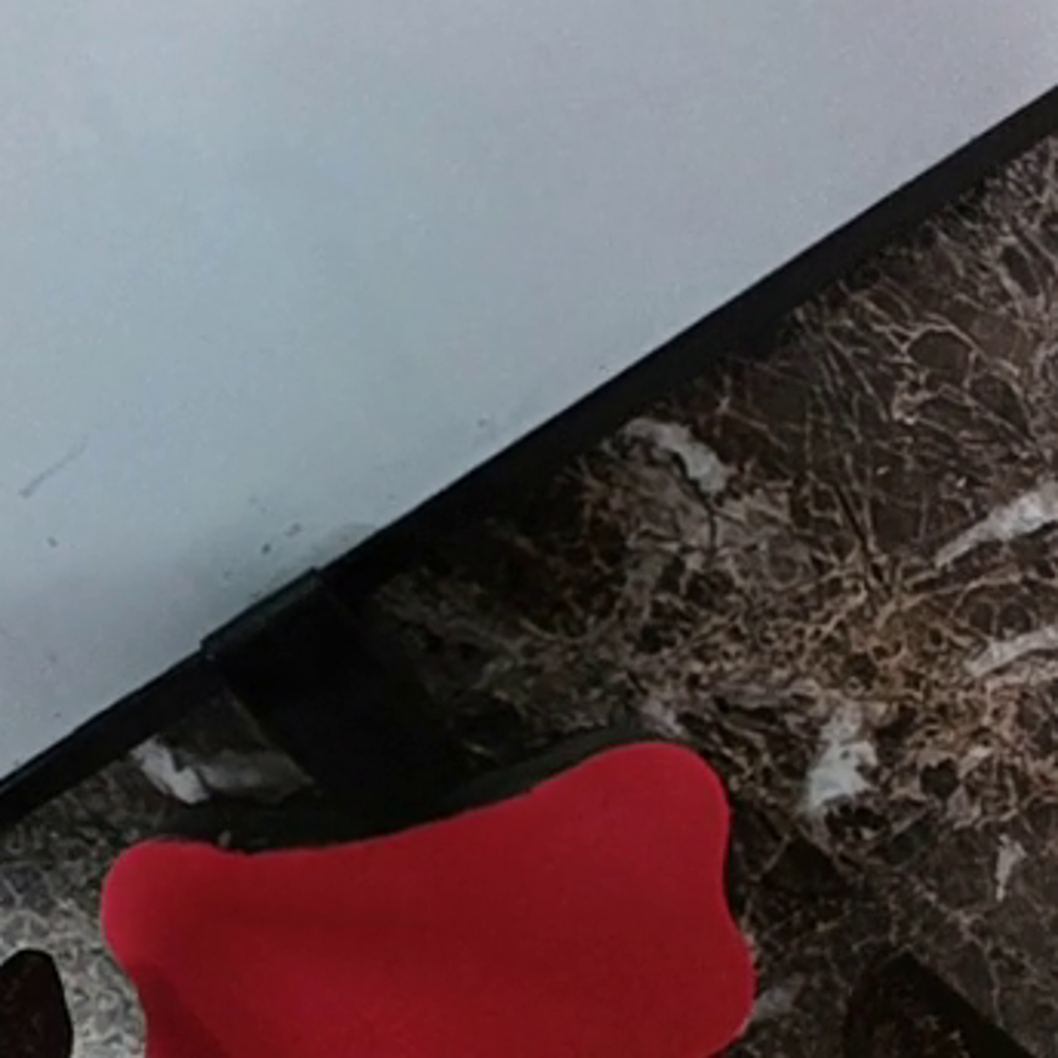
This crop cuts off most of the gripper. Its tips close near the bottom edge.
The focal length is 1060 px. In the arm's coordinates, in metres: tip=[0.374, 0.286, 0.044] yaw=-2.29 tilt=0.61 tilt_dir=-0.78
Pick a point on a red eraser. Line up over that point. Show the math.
Red eraser: pixel (422, 936)
Spot straight below the gripper: (455, 983)
Offset right in the image ≈ -0.003 m
Offset up in the image ≈ 0.005 m
Image right, in the arm's axes = (cos(yaw), sin(yaw)) = (cos(-2.29), sin(-2.29)) = (-0.659, -0.752)
Image up, in the arm's axes = (-sin(yaw), cos(yaw)) = (0.752, -0.659)
Move = offset right × image right + offset up × image up = -0.003 × (-0.659, -0.752) + 0.005 × (0.752, -0.659) = (0.006, -0.001) m
Goal = tip + move = (0.374, 0.286) + (0.006, -0.001) = (0.380, 0.285) m
Distance to move = √(0.006² + (-0.001)²) = 0.006 m
Lined up before the move (within 0.02 m)? 0.006 < 0.02, so yes
